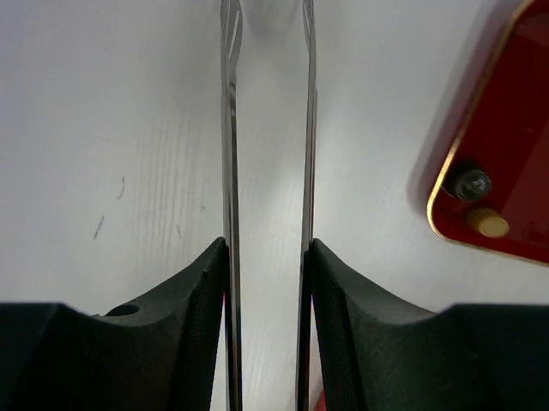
1. Does the tan disc located at x=485, y=220 fit in 3.2 centimeters of space side to side? Write 1 for yes and 0 for no.
1
2. How far is the tan disc located at x=485, y=220 from where the picture was taken?
24.0 centimeters
